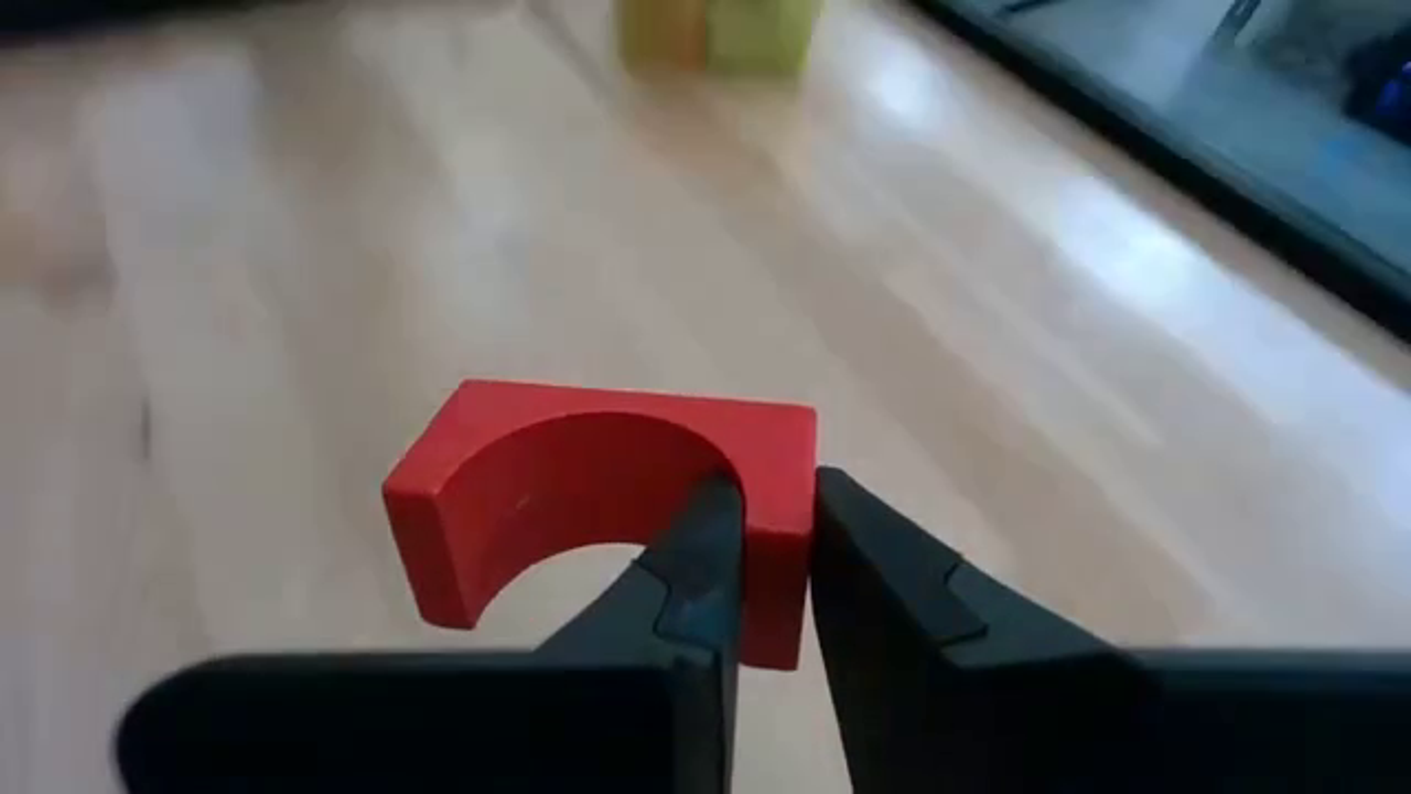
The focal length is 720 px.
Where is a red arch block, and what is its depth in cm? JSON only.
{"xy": [545, 470], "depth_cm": 11.4}
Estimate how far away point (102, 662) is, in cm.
20.1
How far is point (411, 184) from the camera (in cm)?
34.1
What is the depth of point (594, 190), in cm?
35.0
